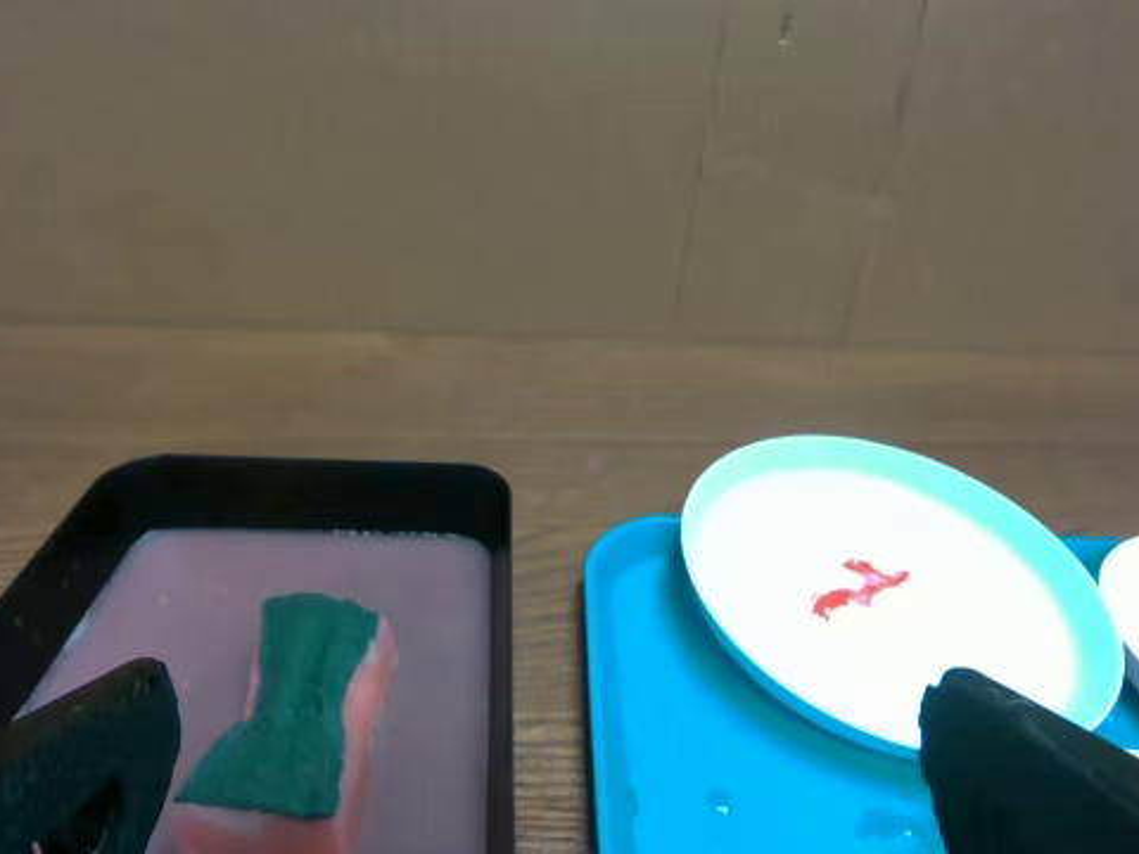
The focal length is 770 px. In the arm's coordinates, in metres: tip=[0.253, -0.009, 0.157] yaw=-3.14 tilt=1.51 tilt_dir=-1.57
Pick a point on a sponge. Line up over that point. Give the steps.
Sponge: pixel (302, 703)
Going straight down, the gripper lands: below the image
Error right in the image: about -0.074 m
Error up in the image: about 0.113 m
Image right, in the arm's axes = (cos(yaw), sin(yaw)) = (cos(-3.14), sin(-3.14)) = (-1.000, -0.002)
Image up, in the arm's axes = (-sin(yaw), cos(yaw)) = (0.002, -1.000)
Move = error right * image right + error up * image up = -0.074 * (-1.000, -0.002) + 0.113 * (0.002, -1.000) = (0.074, -0.113) m
New position = tip + move = (0.253, -0.009) + (0.074, -0.113) = (0.327, -0.122) m
Length of the move = sqrt(0.074^2 + (-0.113)^2) = 0.135 m
Lined up before the move (within 0.02 m)? 0.135 >= 0.02, so no
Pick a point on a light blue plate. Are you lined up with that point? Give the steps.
Light blue plate: pixel (895, 591)
Going straight down, the gripper lands: below the image
Error right in the image: about 0.168 m
Error up in the image: about 0.204 m
Image right, in the arm's axes = (cos(yaw), sin(yaw)) = (cos(-3.14), sin(-3.14)) = (-1.000, -0.002)
Image up, in the arm's axes = (-sin(yaw), cos(yaw)) = (0.002, -1.000)
Move = error right * image right + error up * image up = 0.168 * (-1.000, -0.002) + 0.204 * (0.002, -1.000) = (-0.168, -0.204) m
New position = tip + move = (0.253, -0.009) + (-0.168, -0.204) = (0.085, -0.213) m
Length of the move = sqrt((-0.168)^2 + (-0.204)^2) = 0.264 m
Lined up (within 0.02 m)? 0.264 >= 0.02, so no
